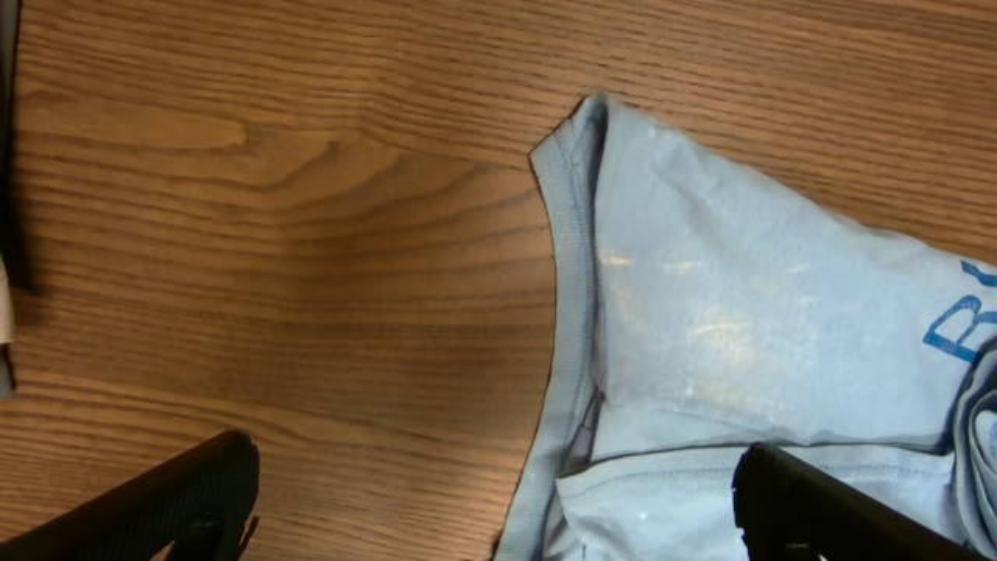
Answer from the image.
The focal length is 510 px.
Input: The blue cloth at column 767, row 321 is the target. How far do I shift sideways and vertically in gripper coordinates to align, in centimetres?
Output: It's 11.4 cm right and 3.8 cm down in the gripper's frame.
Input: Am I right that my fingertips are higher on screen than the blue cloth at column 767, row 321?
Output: No.
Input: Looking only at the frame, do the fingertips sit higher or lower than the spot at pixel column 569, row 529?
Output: The fingertips are higher in the frame.
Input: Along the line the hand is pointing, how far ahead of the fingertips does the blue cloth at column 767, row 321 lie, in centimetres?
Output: 11.6 cm more.
